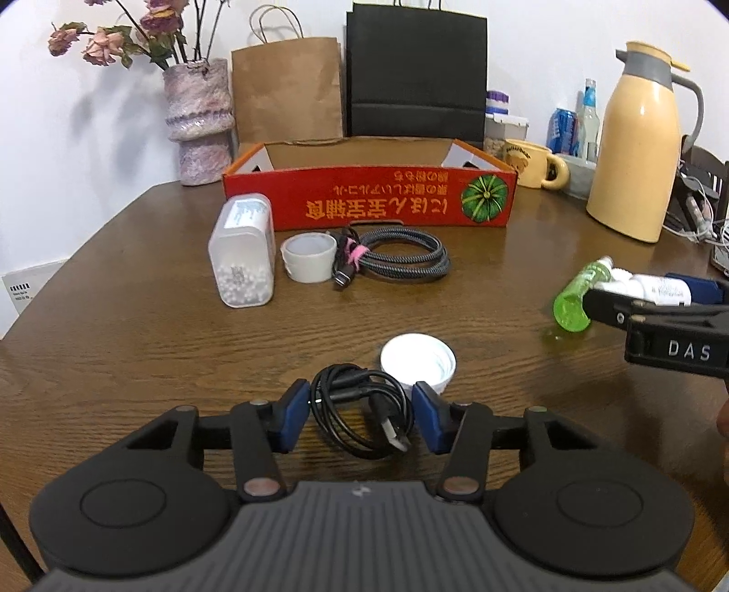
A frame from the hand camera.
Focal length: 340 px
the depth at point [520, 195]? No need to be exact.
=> Its depth is about 50 cm.
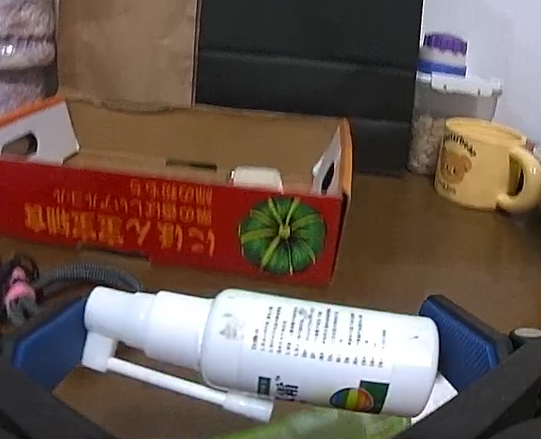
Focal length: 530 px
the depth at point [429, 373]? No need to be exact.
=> Its depth is about 11 cm.
